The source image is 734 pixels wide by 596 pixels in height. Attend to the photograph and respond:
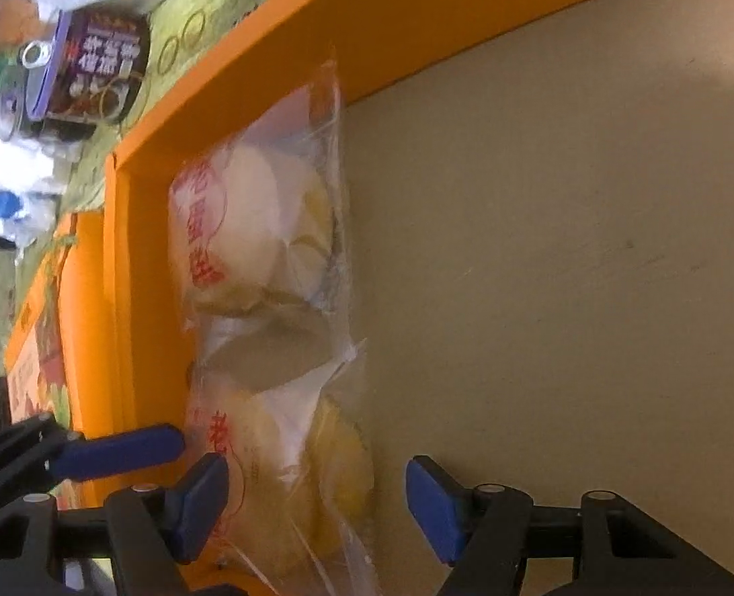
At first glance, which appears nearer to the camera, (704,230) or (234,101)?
(704,230)

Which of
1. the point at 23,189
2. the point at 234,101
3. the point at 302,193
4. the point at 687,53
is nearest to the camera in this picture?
the point at 687,53

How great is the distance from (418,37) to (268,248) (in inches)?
3.38

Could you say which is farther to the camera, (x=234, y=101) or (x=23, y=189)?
(x=23, y=189)

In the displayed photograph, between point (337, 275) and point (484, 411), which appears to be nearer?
point (484, 411)

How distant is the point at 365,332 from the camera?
0.591ft

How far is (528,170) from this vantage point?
0.141 metres

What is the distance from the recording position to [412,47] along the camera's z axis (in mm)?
153

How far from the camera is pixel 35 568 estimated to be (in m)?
0.052

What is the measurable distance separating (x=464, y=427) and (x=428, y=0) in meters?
0.131

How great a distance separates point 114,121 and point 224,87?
9.82 inches

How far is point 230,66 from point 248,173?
4.2cm

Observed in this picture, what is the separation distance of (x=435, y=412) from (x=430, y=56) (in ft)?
0.392

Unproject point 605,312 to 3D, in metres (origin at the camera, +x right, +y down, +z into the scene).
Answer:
(0.064, 0.003, 0.125)

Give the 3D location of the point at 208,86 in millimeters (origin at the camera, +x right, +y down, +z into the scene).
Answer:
(-58, -82, 173)

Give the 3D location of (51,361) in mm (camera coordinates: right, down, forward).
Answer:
(-279, 52, 380)

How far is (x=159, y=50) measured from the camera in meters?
0.323

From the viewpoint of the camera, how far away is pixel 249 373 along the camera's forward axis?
0.210 meters

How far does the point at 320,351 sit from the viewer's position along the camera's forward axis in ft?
0.622

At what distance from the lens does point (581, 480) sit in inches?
4.99

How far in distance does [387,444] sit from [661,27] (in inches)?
6.43

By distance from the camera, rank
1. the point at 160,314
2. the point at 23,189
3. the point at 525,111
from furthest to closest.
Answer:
1. the point at 23,189
2. the point at 160,314
3. the point at 525,111

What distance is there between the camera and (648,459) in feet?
0.374
